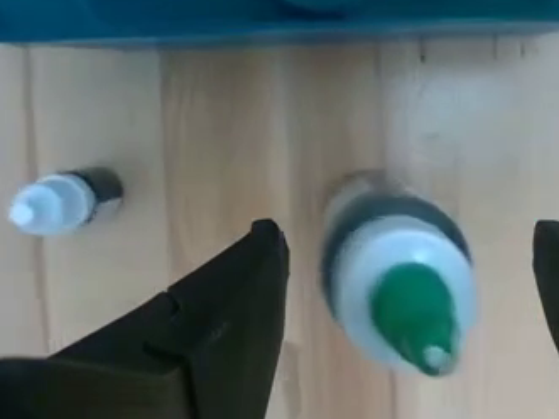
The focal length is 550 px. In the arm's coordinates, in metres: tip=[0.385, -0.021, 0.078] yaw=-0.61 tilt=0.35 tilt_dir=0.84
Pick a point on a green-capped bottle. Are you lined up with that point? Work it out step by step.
Green-capped bottle: at (397, 272)
Going straight down, the gripper lands at: (413, 239)
Gap right in the picture ≈ -0.004 m
Gap up in the picture ≈ -0.005 m
Picture right, in the arm's axes = (cos(yaw), sin(yaw)) = (cos(-0.61), sin(-0.61)) = (0.820, -0.573)
Picture up, in the arm's axes = (-sin(yaw), cos(yaw)) = (0.573, 0.820)
Move = gap right × picture right + gap up × picture up = -0.004 × (0.820, -0.573) + (-0.005) × (0.573, 0.820) = (-0.006, -0.002) m
Target = tip + move = (0.385, -0.021) + (-0.006, -0.002) = (0.379, -0.023) m
Distance to move = √((-0.006)² + (-0.002)²) = 0.006 m
Lined up (within 0.02 m)? 0.006 < 0.02, so yes
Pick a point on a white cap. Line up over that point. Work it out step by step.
White cap: at (51, 205)
Going straight down, the gripper lands at: (413, 239)
Gap right in the picture ≈ -0.095 m
Gap up in the picture ≈ 0.001 m
Picture right, in the arm's axes = (cos(yaw), sin(yaw)) = (cos(-0.61), sin(-0.61)) = (0.820, -0.573)
Picture up, in the arm's axes = (-sin(yaw), cos(yaw)) = (0.573, 0.820)
Move = gap right × picture right + gap up × picture up = -0.095 × (0.820, -0.573) + 0.001 × (0.573, 0.820) = (-0.077, 0.055) m
Target = tip + move = (0.385, -0.021) + (-0.077, 0.055) = (0.308, 0.034) m
Distance to move = √((-0.077)² + 0.055²) = 0.095 m
Already lined up (within 0.02 m)? 0.095 ≥ 0.02, so no
